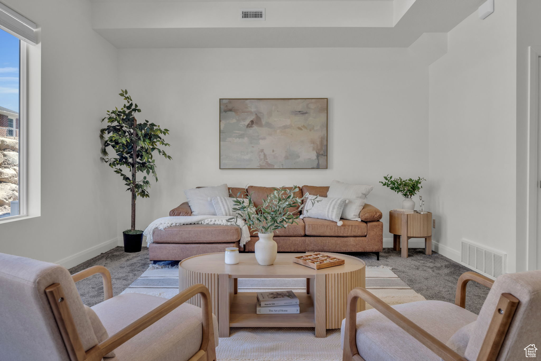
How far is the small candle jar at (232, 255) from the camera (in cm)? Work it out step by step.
Edges: (232, 247), (232, 264)
Actual size ≈ 12.2 cm
Size in pixels = 264 − 247 = 17 px
Focal length ≈ 320 px
Depth = focal length × actual size ÷ size in pixels = 320 × 12.2 ÷ 17 = 229.6 cm
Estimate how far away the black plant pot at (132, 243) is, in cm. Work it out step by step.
Edges: (133, 234), (133, 252)
Actual size ≈ 24.4 cm
Size in pixels = 252 − 234 = 18 px
Depth = focal length × actual size ÷ size in pixels = 320 × 24.4 ÷ 18 = 433.8 cm
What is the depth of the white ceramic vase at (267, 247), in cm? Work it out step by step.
Edges: (266, 233), (266, 265)
Actual size ≈ 22.2 cm
Size in pixels = 265 − 233 = 32 px
Depth = focal length × actual size ÷ size in pixels = 320 × 22.2 ÷ 32 = 222.0 cm
